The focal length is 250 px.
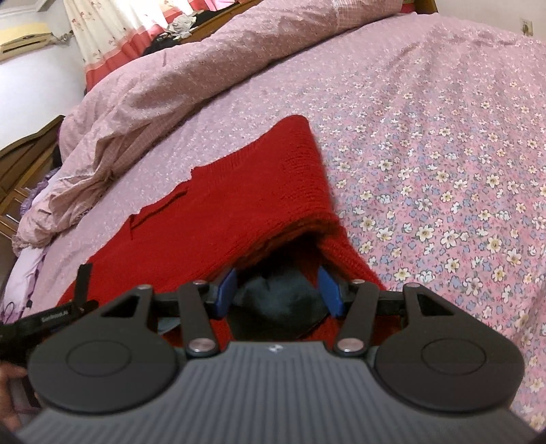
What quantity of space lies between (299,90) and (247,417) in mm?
422

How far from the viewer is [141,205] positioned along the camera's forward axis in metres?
0.402

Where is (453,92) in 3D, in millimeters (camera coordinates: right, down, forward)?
(189, -127, 202)

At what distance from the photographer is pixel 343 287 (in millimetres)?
97

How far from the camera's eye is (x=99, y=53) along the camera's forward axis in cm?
171.2

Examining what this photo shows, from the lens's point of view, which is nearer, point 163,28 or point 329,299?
point 329,299

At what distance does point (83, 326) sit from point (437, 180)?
0.213 m

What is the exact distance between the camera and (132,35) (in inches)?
68.45

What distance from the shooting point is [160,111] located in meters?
0.561

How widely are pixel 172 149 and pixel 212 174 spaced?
27.1 centimetres

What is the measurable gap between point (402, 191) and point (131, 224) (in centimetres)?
36.0

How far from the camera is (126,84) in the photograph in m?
0.889

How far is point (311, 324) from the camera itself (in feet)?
0.426

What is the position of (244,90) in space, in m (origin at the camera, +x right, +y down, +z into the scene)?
(-0.074, -0.272, 0.527)

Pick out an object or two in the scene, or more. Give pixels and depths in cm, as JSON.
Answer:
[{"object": "rumpled duvet", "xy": [191, 79], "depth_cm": 53.6}]

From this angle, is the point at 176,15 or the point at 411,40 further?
the point at 176,15

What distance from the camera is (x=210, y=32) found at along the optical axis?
5.672 ft

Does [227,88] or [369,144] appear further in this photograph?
[227,88]
